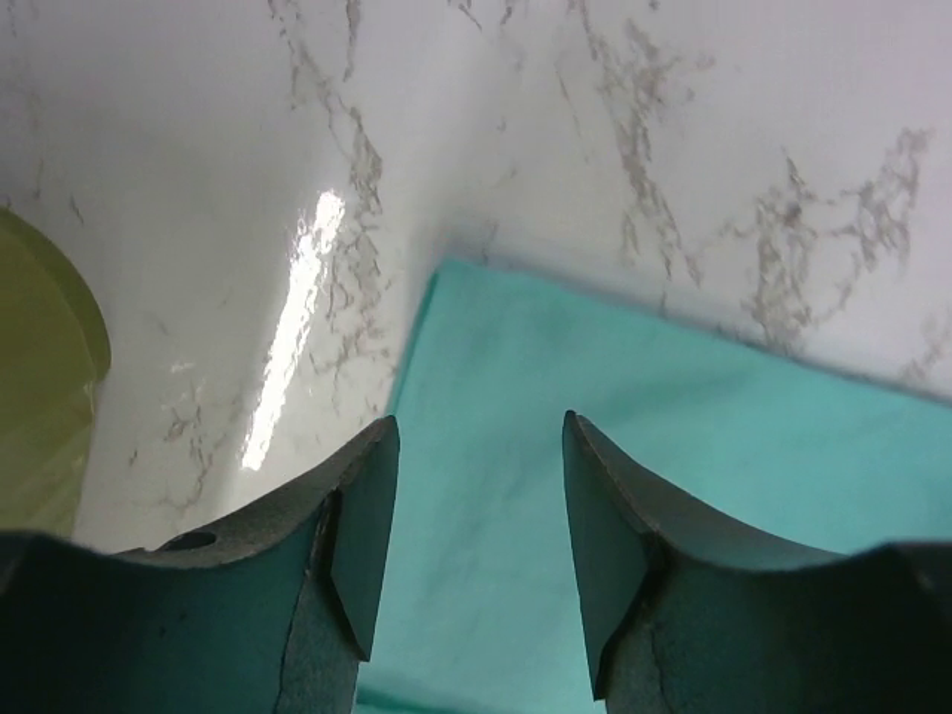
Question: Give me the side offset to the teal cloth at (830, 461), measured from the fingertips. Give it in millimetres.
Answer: right 151 millimetres

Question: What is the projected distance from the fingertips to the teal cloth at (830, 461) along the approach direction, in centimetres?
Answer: about 4.4 centimetres

